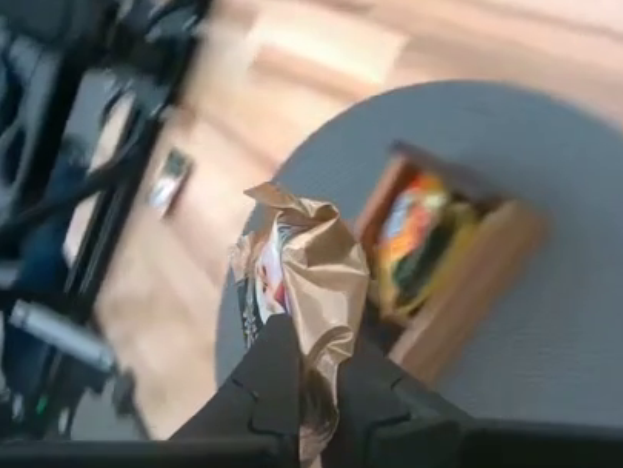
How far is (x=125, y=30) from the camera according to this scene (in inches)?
22.10

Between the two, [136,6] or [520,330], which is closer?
[520,330]

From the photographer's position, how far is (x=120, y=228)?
66.1 centimetres

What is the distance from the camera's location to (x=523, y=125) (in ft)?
1.02

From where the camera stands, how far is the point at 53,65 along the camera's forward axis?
2.631 ft

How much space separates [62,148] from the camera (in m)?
0.87

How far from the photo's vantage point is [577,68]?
29.6 cm

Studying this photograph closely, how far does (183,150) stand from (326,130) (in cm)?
22.9

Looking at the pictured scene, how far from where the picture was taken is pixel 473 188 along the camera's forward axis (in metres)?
0.25

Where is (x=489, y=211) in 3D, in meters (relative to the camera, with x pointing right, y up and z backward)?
(0.086, 0.011, -0.254)

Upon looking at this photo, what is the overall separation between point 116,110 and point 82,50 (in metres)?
0.20

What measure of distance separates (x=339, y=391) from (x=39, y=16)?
1.911 feet

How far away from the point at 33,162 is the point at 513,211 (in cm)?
83.3

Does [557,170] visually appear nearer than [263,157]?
Yes

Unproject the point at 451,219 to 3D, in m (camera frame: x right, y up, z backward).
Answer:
(0.066, 0.007, -0.249)

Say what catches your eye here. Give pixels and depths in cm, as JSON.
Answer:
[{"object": "crumpled pale tan sachet", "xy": [305, 273], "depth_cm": 10.6}]

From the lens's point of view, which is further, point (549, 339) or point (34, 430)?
point (34, 430)

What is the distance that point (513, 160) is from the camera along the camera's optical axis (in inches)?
12.19
